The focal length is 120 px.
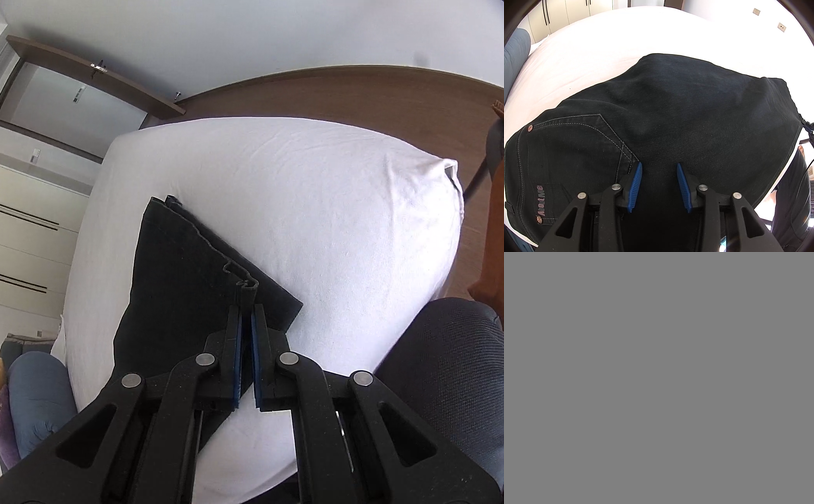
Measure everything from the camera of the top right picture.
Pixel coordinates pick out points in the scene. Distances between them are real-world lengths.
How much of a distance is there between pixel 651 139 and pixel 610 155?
0.051m

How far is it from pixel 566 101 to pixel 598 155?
0.107 meters

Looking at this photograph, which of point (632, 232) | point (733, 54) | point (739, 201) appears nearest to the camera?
point (739, 201)

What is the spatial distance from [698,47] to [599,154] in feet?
1.129

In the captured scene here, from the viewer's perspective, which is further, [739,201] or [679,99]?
[679,99]

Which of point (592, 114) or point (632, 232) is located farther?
point (592, 114)

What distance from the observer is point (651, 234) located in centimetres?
10.0

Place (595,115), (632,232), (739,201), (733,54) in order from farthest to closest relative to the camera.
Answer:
(733,54), (595,115), (632,232), (739,201)

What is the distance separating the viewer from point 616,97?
15.8 cm

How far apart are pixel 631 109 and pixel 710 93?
11.3cm

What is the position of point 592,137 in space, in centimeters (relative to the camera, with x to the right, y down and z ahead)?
(-8.0, 0.6, 13.3)

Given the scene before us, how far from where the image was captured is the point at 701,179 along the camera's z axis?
0.124 metres

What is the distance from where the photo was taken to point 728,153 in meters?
0.131

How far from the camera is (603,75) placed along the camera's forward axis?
0.191 metres

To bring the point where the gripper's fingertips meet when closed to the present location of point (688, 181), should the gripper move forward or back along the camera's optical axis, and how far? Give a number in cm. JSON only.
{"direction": "back", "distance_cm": 4.1}

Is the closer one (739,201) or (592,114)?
(739,201)

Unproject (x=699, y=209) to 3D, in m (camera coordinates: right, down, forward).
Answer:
(0.029, 0.052, 0.066)

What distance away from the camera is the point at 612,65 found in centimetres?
20.2

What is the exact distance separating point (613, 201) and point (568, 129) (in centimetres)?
12.4

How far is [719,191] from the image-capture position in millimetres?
117

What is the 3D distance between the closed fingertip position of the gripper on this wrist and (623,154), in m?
0.040

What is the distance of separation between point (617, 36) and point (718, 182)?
41.7 centimetres

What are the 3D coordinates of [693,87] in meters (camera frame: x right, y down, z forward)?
(0.050, -0.064, 0.156)

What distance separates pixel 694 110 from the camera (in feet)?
0.476

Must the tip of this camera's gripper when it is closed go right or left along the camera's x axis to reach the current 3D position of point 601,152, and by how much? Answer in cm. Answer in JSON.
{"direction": "left", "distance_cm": 6.6}

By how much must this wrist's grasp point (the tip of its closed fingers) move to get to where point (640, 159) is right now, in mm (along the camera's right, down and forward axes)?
(-19, -5, 1)

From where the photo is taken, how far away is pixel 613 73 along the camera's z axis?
0.193 meters
